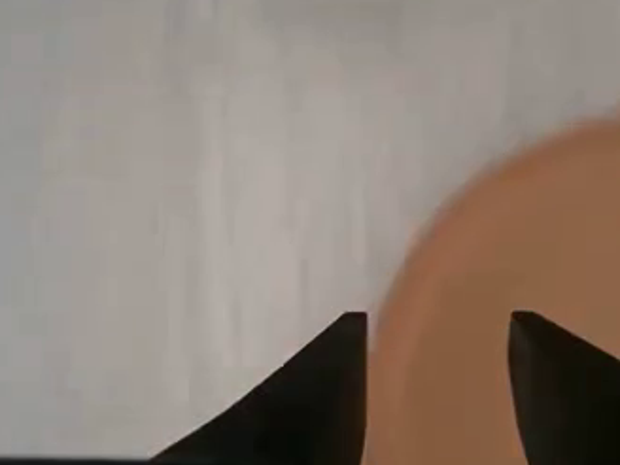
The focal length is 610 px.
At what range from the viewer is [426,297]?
0.660ft

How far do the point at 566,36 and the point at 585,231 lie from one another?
6.9 cm

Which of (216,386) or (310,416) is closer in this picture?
(310,416)

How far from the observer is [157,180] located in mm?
231

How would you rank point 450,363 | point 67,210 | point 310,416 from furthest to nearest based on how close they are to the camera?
point 67,210
point 450,363
point 310,416

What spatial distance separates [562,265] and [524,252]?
13mm

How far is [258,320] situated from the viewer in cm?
21.8

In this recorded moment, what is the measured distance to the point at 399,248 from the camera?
0.687 ft

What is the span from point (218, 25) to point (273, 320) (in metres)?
0.111

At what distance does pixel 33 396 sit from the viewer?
0.762 feet

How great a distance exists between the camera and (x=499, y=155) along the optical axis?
0.674 feet

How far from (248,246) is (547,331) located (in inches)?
5.58

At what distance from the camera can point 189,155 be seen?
229 mm

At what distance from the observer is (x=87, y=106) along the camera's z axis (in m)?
0.239

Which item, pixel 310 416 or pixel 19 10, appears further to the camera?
pixel 19 10

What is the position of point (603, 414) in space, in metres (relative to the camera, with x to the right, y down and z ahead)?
(0.034, 0.021, 0.066)

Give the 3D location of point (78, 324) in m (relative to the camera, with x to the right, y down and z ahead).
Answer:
(-0.083, 0.033, 0.231)

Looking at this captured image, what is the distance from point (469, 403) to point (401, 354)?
0.088 feet

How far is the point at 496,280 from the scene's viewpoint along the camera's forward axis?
0.646ft

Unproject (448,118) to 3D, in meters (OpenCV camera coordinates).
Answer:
(0.049, -0.040, 0.210)

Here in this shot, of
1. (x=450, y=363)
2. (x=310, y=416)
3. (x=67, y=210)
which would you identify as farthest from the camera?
(x=67, y=210)
